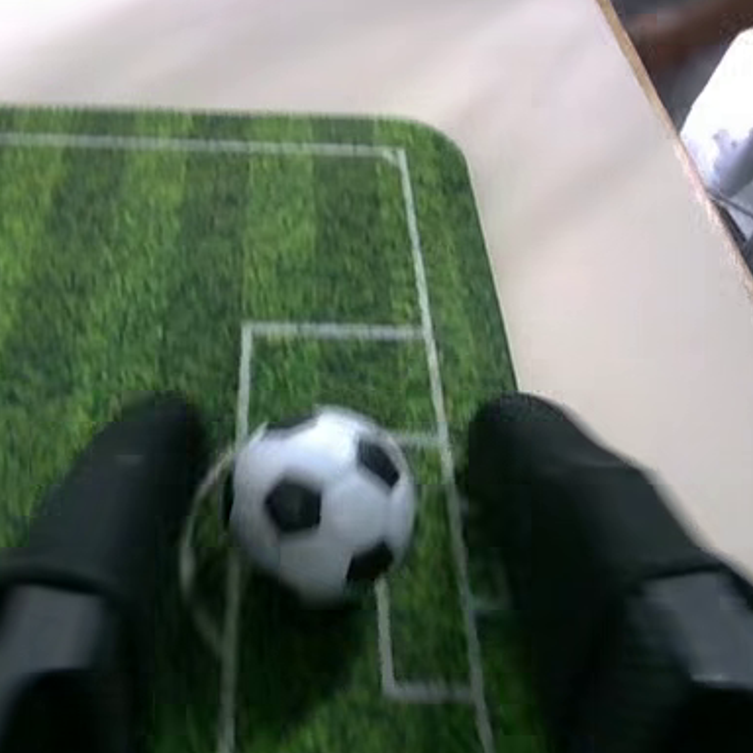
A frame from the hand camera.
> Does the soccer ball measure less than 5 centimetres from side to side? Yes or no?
Yes.
